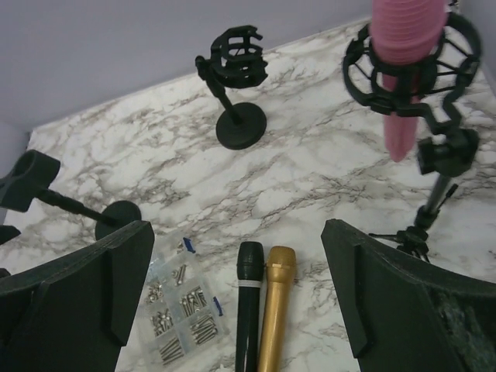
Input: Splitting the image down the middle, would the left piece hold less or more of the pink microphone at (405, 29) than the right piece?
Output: less
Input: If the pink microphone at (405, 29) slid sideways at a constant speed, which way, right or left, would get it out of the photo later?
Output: left
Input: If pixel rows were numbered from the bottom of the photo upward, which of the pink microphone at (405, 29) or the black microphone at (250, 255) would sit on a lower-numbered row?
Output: the black microphone
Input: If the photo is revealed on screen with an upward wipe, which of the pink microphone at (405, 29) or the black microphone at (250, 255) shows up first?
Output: the black microphone
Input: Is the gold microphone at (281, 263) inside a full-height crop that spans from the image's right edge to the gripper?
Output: yes
